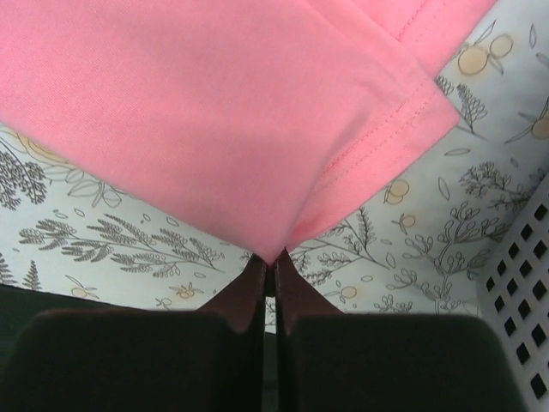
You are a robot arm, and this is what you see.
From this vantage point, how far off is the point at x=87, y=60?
Around 13.1cm.
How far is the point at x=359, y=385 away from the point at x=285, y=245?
Around 12.9cm.
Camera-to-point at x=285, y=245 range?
Around 15.9cm.
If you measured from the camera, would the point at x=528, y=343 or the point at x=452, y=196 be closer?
The point at x=528, y=343.
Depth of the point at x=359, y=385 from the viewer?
Around 2.9cm.
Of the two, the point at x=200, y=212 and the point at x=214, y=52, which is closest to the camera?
The point at x=214, y=52.
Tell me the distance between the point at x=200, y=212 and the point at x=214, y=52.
Around 6.8cm.
